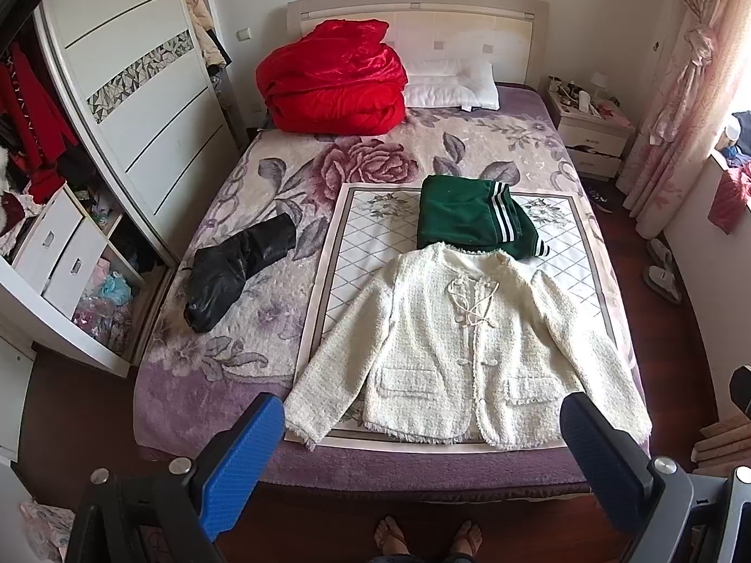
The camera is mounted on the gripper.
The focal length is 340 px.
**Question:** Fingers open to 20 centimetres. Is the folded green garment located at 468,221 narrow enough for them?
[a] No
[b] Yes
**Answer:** [a] No

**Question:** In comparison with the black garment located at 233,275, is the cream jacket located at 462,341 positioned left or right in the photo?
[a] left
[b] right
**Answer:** [b] right

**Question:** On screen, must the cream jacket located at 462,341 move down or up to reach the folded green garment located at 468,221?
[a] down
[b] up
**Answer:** [b] up

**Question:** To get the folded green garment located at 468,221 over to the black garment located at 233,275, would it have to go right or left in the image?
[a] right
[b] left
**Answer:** [b] left

